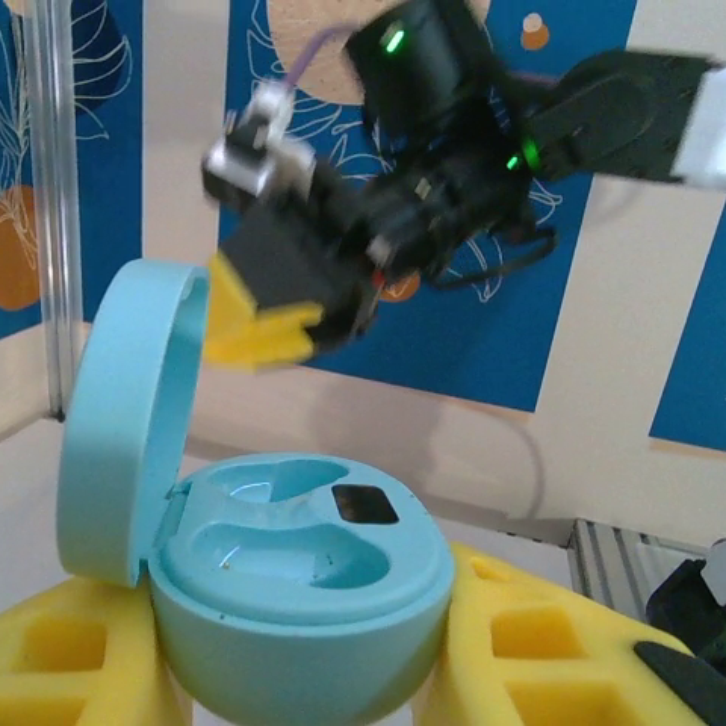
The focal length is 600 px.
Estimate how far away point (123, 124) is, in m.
0.76
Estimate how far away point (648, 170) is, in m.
0.29
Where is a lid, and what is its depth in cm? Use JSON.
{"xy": [127, 422], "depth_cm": 6.3}
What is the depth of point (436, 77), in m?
0.30
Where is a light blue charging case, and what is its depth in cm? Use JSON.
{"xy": [318, 552], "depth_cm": 7.6}
